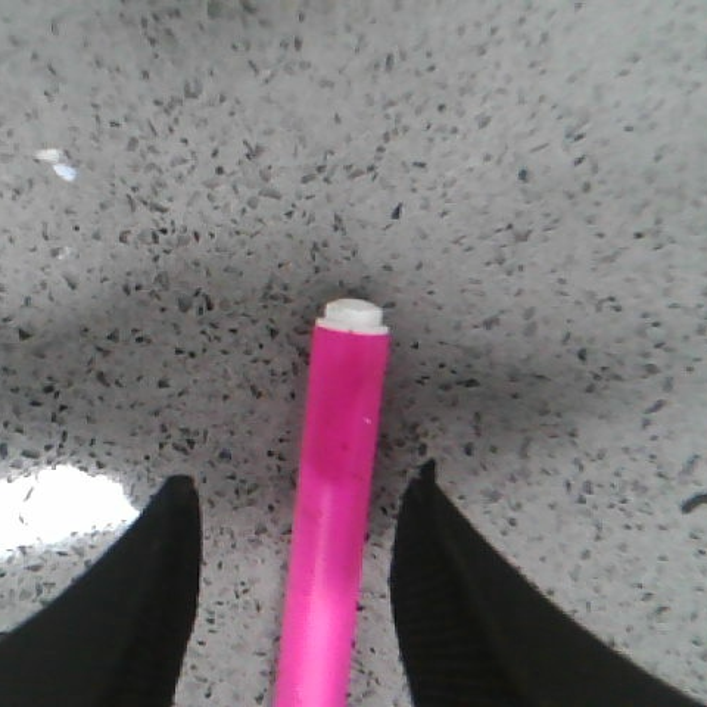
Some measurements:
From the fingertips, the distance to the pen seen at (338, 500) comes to 1.4 inches.
